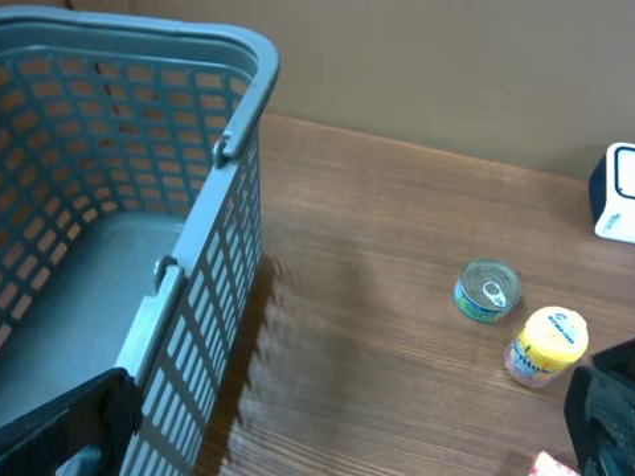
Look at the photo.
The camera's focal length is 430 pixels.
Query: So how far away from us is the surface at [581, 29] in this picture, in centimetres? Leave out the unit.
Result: 52.1
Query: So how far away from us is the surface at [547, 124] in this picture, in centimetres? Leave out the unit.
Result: 63.1
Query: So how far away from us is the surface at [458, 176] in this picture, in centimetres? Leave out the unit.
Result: 67.0
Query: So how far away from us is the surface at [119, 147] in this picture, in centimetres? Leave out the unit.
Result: 51.0
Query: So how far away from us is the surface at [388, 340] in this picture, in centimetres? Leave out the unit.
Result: 50.0
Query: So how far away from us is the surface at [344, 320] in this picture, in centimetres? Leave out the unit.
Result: 51.8
